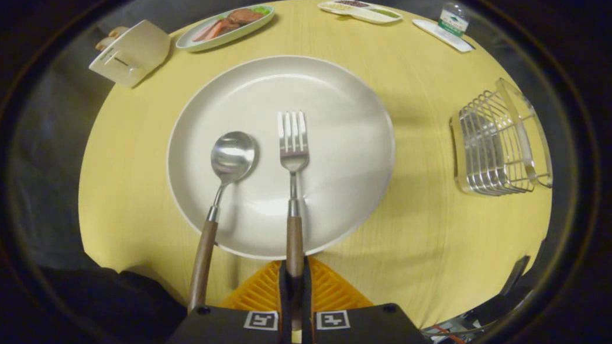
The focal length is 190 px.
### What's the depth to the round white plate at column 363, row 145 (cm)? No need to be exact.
17

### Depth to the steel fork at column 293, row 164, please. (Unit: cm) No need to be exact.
16

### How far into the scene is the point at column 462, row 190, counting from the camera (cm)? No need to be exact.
16

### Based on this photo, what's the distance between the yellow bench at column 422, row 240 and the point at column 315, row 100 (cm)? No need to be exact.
20

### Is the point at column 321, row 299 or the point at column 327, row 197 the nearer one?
point at column 321, row 299

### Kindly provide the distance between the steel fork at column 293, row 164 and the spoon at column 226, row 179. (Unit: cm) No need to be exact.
6

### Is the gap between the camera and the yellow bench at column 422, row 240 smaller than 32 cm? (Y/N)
Y.

